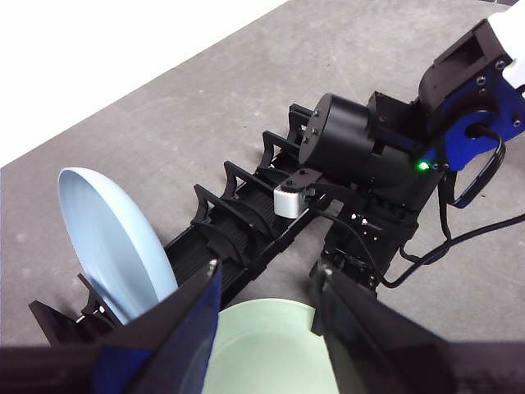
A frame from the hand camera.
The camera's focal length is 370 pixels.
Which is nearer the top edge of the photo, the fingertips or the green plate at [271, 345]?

The fingertips

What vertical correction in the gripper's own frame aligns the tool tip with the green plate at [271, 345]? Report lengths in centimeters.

Down 21.1 centimeters

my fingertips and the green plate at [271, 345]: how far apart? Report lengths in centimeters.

About 29.5 centimeters

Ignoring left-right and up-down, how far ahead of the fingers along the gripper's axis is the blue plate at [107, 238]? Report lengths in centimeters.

About 25.7 centimeters

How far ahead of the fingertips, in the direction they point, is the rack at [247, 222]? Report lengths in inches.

About 10.8 inches

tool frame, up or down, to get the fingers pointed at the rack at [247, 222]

Down

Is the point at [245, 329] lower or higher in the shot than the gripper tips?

Lower

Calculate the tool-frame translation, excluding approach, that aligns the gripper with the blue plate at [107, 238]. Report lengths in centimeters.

Left 17.4 centimeters, down 11.1 centimeters

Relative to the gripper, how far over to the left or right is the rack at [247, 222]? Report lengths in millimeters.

Left 25 millimeters

